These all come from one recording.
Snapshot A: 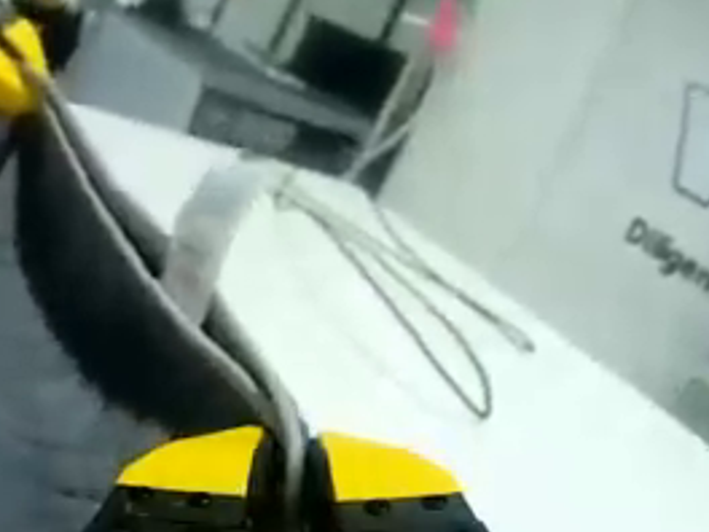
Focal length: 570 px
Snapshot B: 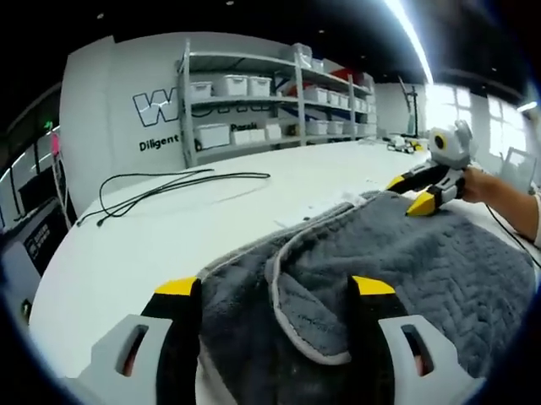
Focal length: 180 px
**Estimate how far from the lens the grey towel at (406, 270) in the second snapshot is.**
0.4 ft

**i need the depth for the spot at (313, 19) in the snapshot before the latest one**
13.0 ft

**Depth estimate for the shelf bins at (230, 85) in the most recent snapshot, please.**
5.1 ft

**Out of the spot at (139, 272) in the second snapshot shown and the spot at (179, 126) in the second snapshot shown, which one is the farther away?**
the spot at (179, 126) in the second snapshot shown

